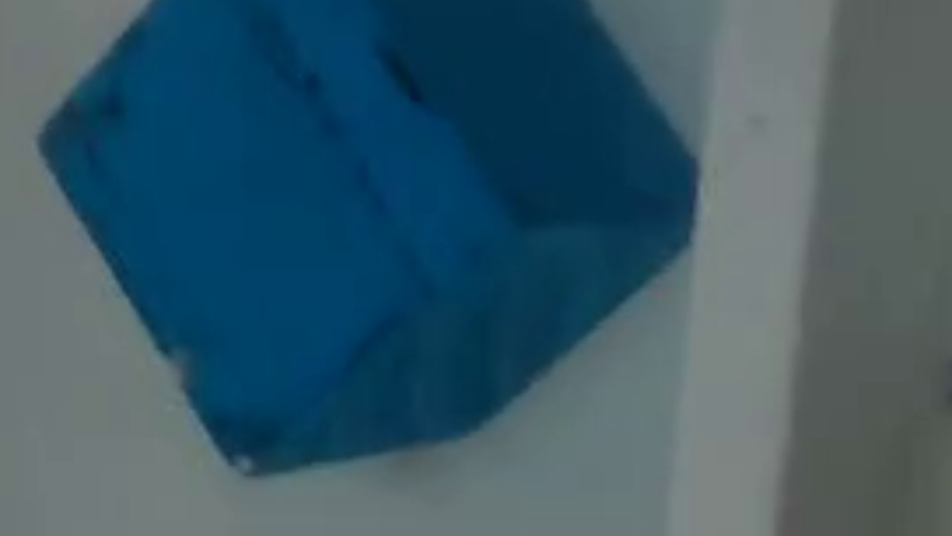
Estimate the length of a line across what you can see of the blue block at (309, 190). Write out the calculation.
Real size ≈ 6.9 cm
Edge pixels: (137, 307), (587, 4)
Size in pixels = √((587 - 137)² + (307 - 4)²) = 543 px
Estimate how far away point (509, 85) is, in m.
0.25
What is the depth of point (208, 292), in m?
0.25
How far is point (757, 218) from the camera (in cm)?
19.7
